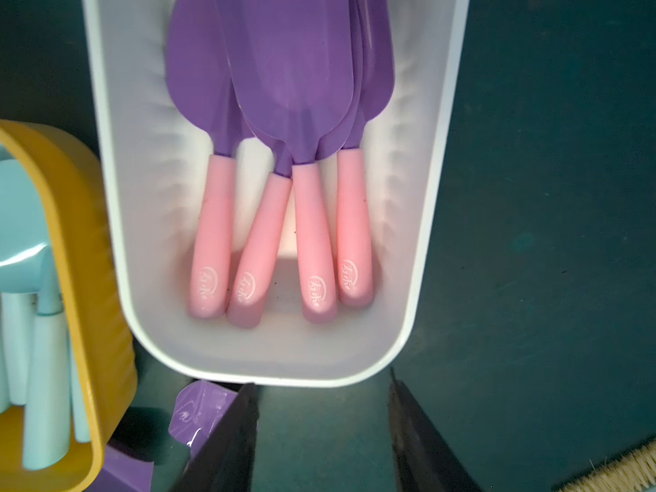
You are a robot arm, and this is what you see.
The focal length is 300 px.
To reach the purple shovel at (197, 64), the tan brush at (643, 482) would have to move horizontally in the image, toward the left.
the on-screen vertical direction for getting the tan brush at (643, 482) to the purple shovel at (197, 64) is up
the tan brush at (643, 482) is the destination; in depth from the camera, the purple shovel at (197, 64) goes farther
toward the white box at (155, 152), the camera-relative depth direction for the tan brush at (643, 482): closer
For the tan brush at (643, 482) to get to the white box at (155, 152), it must be dragged across the image to the left.
In image terms, the vertical direction the white box at (155, 152) must move to reach the purple shovel at (197, 64) is up.
